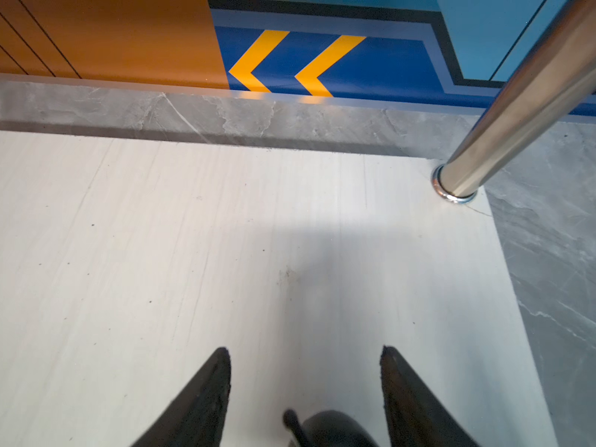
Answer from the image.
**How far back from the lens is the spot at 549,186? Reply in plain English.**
Looking through the camera, the spot at 549,186 is about 24.8 cm away.

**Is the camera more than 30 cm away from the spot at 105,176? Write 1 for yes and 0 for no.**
0

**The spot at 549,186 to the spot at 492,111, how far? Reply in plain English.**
Between the spot at 549,186 and the spot at 492,111, the distance is 20.1 cm.

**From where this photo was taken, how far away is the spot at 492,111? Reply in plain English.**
The distance from the camera to the spot at 492,111 is 12.5 cm.

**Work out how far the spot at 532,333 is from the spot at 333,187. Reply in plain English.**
The vector from the spot at 532,333 to the spot at 333,187 has a length of 19.2 cm.

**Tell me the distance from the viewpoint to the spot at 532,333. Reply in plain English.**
The spot at 532,333 is at a depth of 19.4 cm.

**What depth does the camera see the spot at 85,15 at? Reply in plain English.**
In camera coordinates, the spot at 85,15 has a depth of 27.1 cm.

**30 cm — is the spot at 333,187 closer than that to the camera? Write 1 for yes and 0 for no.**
1

